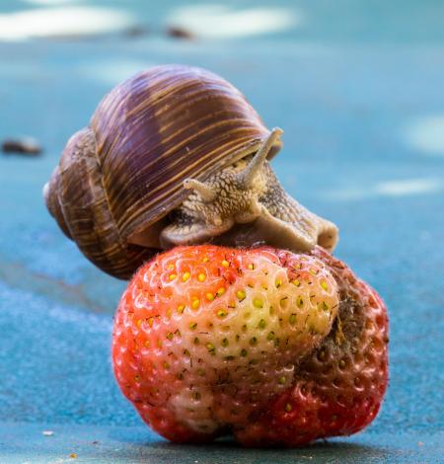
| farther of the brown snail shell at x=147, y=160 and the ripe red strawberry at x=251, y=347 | The brown snail shell |
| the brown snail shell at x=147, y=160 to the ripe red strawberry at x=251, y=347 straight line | 1.8 in |
